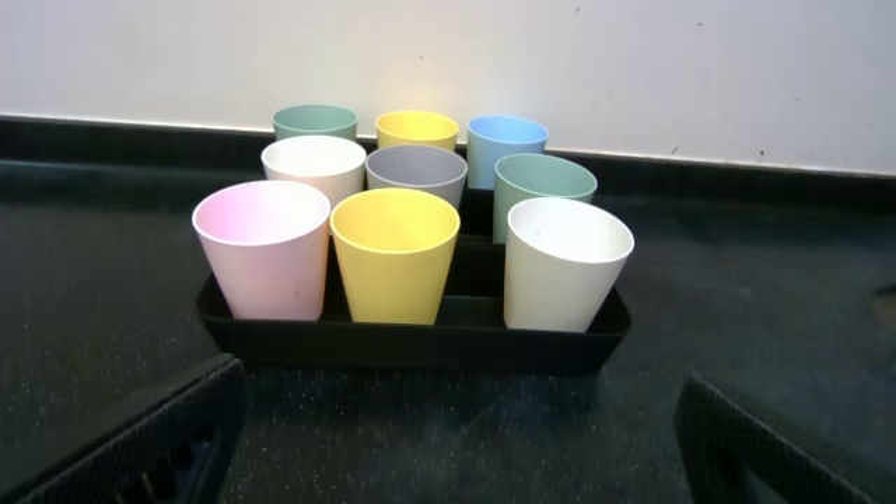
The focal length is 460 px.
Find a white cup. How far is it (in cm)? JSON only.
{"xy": [566, 262], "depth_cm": 24.2}
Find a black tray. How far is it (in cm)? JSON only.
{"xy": [419, 343], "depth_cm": 26.6}
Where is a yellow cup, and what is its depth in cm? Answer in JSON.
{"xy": [396, 255], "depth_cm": 23.5}
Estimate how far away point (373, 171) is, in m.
0.347
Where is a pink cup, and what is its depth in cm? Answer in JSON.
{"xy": [262, 251], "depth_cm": 23.5}
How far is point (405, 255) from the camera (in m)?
0.235
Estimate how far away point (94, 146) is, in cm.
47.6
